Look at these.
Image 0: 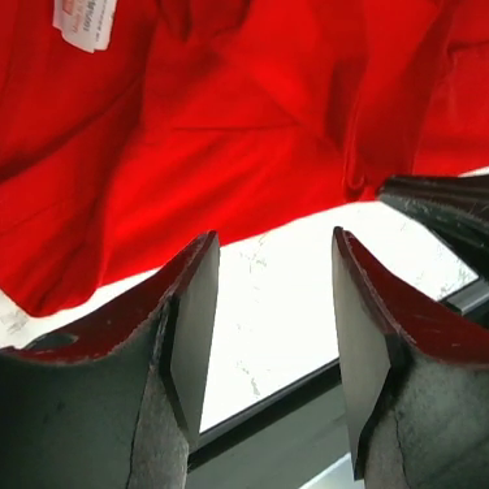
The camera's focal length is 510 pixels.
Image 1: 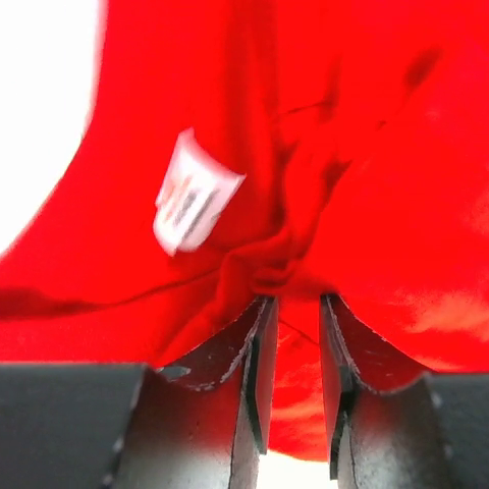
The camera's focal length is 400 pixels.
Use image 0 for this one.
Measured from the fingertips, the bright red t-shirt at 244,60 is 9 cm away.
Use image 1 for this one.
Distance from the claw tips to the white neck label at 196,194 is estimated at 6 cm.
